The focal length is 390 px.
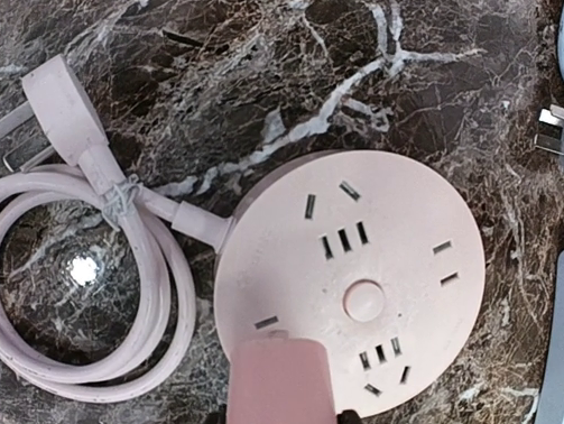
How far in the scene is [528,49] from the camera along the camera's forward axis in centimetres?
15.3

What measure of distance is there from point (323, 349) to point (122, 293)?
89 mm

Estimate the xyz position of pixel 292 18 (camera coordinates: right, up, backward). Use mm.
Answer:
(4, 75, -137)

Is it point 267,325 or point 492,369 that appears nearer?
point 267,325

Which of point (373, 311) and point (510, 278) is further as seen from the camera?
point (510, 278)

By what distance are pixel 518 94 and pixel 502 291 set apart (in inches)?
3.78

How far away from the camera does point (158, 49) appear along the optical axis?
0.434 feet

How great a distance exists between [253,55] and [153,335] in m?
0.113

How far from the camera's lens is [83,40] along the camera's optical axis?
127 millimetres

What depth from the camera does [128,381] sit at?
0.480 feet

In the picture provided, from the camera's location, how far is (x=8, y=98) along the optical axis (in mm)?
125

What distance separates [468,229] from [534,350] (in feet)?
0.383

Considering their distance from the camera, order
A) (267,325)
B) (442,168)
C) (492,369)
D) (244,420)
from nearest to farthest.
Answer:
(244,420)
(267,325)
(442,168)
(492,369)

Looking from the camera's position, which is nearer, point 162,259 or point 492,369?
point 162,259

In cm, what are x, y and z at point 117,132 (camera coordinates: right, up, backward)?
(-6.2, 3.0, -13.5)

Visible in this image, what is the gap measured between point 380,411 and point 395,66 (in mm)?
138

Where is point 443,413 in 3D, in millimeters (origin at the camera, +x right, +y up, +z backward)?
(86, -106, -173)

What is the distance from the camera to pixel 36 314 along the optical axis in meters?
0.139

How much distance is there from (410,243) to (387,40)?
0.272 ft

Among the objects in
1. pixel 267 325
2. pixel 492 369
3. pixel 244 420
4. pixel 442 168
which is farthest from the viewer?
pixel 492 369

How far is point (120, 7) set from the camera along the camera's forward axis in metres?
0.128

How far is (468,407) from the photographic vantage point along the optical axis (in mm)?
175

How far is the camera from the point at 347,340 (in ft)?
0.415
